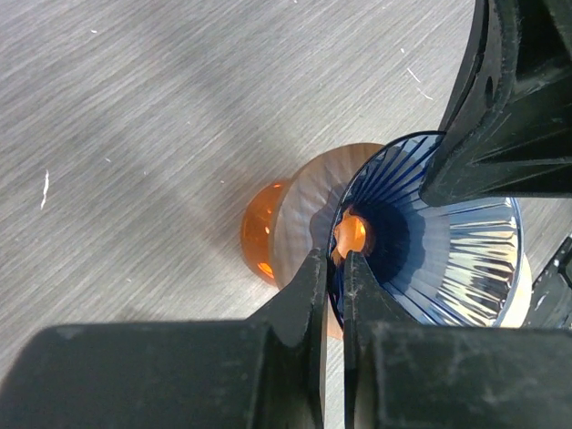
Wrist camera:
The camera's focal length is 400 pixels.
Along the gripper's pointing direction, the blue ribbed cone near x=444, y=255 lies ahead of the fingertips by 2.5 cm.
Relative to the jaws, the side-to-side position of the blue ribbed cone near x=444, y=255 is 5.3 cm right.
